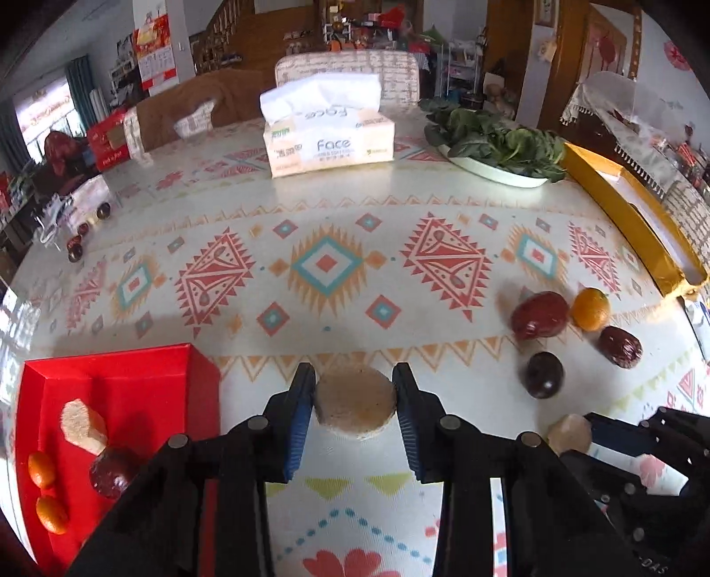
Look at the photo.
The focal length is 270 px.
Question: Work out how far the red tray at (133, 377) is from the camera's viewpoint. Tell me briefly.
Answer: The red tray at (133, 377) sits about 5.5 in away.

Question: Estimate the camera's range to the pale round chunk at (355, 407). Tell me briefly.
Answer: 4.2 in or so.

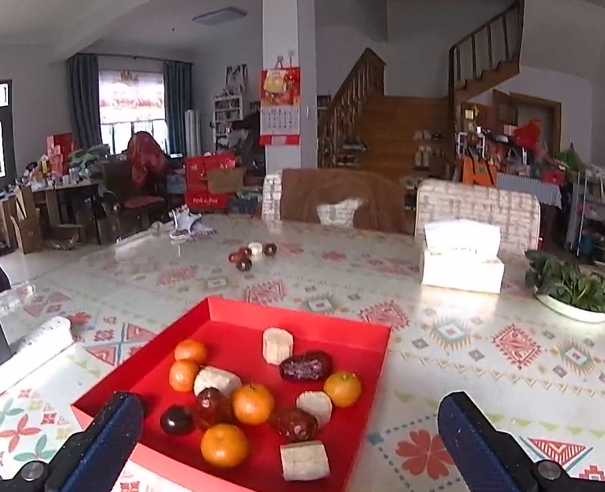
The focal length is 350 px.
Question: Work out how far the dark round fruit at (176, 419) is from the camera's viewpoint. Tell me briefly.
Answer: The dark round fruit at (176, 419) sits about 9.7 in away.

Question: Estimate the camera's range to the point at (11, 190). Tell me briefly.
Answer: 138.1 in or so.

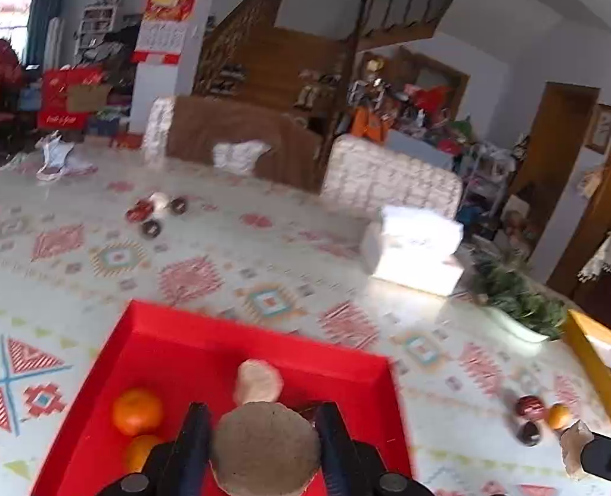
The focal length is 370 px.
Question: Work out how far the red tray at (175, 332) is from the camera's viewpoint. Tell me briefly.
Answer: The red tray at (175, 332) sits about 11.7 in away.

Question: Estimate the camera's range to the point at (256, 191). Tell me briefly.
Answer: 28.0 in or so.

